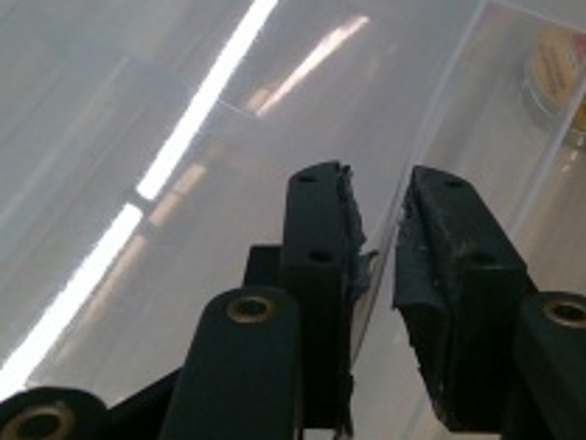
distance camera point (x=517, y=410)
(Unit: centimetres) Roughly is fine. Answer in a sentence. In camera coordinates, point (x=517, y=410) has a depth of 8 centimetres.
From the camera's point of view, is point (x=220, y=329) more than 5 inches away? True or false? False
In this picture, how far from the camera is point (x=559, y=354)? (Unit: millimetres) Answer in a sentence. Measured from the camera, point (x=559, y=354) is 65 millimetres away.
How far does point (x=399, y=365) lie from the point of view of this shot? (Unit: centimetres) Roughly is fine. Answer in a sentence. Point (x=399, y=365) is at a depth of 27 centimetres.
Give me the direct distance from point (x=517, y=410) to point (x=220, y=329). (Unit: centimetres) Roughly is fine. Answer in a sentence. Point (x=517, y=410) and point (x=220, y=329) sit about 4 centimetres from each other.
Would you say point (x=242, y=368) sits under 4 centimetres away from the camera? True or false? False
